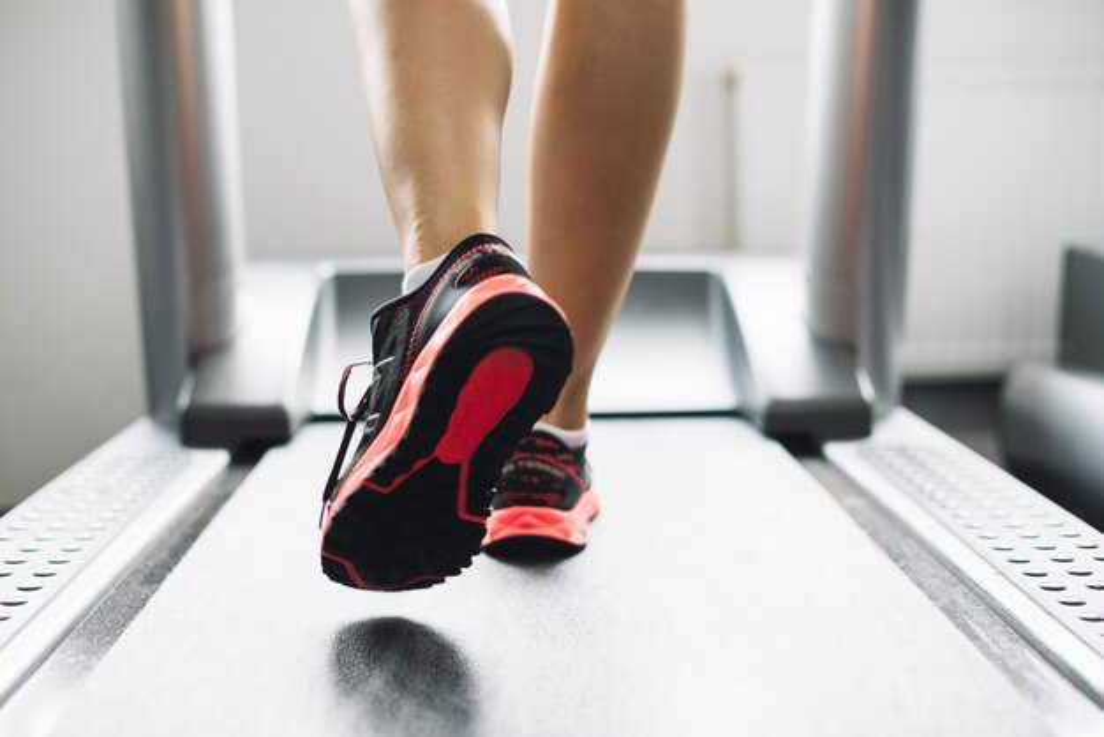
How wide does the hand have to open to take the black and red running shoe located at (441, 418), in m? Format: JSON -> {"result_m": 0.112}
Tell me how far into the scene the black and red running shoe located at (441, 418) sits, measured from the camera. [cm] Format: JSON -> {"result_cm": 95.5}
